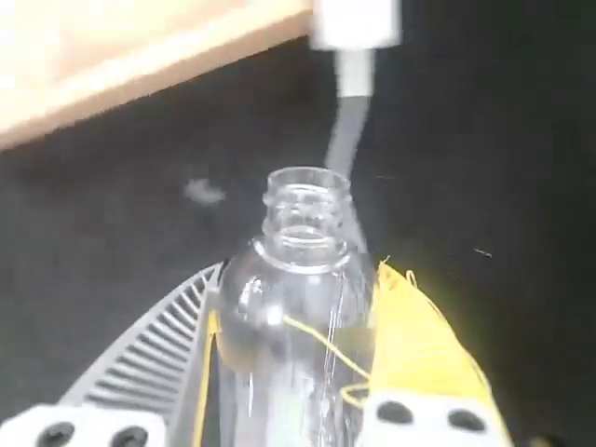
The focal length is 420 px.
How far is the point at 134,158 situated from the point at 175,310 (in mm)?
105

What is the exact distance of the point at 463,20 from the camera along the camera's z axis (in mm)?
174

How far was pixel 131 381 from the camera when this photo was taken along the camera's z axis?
0.086 m

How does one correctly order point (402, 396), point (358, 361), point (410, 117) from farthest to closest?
1. point (410, 117)
2. point (358, 361)
3. point (402, 396)

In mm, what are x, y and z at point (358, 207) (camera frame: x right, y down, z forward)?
(27, -8, 191)

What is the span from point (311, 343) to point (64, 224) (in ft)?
0.480

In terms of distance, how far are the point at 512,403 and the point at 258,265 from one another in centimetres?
17.2

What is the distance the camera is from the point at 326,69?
17.8 cm

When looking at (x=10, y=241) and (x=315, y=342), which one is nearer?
(x=315, y=342)

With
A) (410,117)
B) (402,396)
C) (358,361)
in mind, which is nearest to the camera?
(402,396)

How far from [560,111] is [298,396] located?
0.530ft

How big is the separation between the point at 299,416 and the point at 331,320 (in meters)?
0.026

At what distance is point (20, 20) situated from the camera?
0.181m

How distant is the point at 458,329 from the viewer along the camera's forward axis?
7.97 inches

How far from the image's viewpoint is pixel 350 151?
185 mm

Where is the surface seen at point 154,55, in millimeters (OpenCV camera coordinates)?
(-49, -58, 143)

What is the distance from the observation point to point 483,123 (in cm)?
18.2

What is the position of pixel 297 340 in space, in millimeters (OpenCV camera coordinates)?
(0, 29, 106)

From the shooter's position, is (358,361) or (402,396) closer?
(402,396)

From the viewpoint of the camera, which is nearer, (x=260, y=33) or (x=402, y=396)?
(x=402, y=396)

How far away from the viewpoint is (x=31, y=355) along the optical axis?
212 millimetres

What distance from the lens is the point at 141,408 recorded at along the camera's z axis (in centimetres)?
8.0

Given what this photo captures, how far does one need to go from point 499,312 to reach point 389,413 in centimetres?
14.6
